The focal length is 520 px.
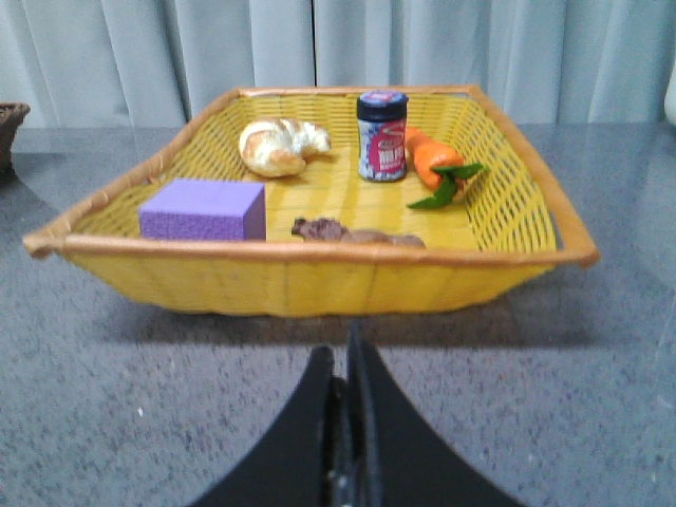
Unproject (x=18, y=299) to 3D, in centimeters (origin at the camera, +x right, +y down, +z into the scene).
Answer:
(-21.3, 3.9, 35.3)

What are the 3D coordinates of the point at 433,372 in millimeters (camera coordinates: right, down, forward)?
(51, 68, 271)

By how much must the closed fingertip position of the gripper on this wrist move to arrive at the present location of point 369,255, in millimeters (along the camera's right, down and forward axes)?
(14, -25, 136)

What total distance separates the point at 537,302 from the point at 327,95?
35.5 cm

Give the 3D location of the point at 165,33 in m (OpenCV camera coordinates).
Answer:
(-0.236, -0.290, 0.730)

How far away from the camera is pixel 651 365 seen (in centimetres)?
27.1

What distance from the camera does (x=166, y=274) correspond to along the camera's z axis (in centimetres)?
27.3

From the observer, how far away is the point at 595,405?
0.815 feet

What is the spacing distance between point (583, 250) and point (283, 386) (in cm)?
16.3

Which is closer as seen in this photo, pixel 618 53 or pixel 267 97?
pixel 267 97

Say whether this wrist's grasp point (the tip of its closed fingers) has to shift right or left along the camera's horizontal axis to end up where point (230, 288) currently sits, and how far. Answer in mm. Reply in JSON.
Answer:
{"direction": "left", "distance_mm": 59}

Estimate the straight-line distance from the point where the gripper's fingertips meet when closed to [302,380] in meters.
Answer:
0.023

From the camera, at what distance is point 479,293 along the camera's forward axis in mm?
287

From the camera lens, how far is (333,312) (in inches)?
11.93

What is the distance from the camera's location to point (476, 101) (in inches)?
21.23

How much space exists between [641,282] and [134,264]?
315mm

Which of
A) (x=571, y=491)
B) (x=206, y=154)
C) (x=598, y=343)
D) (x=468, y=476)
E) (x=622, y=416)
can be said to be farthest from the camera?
(x=206, y=154)

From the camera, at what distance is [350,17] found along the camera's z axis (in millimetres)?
699

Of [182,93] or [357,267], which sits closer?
[357,267]

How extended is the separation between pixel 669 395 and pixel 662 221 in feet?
0.746

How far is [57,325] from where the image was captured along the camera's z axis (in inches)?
12.71

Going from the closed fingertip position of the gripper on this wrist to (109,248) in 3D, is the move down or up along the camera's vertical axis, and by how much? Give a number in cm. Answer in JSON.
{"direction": "up", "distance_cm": 2.8}

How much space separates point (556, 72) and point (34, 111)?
0.758 meters

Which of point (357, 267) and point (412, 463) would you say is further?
point (357, 267)

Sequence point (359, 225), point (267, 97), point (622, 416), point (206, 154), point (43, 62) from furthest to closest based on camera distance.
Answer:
point (43, 62) → point (267, 97) → point (206, 154) → point (359, 225) → point (622, 416)

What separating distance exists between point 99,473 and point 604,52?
28.87 inches

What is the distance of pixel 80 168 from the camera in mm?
614
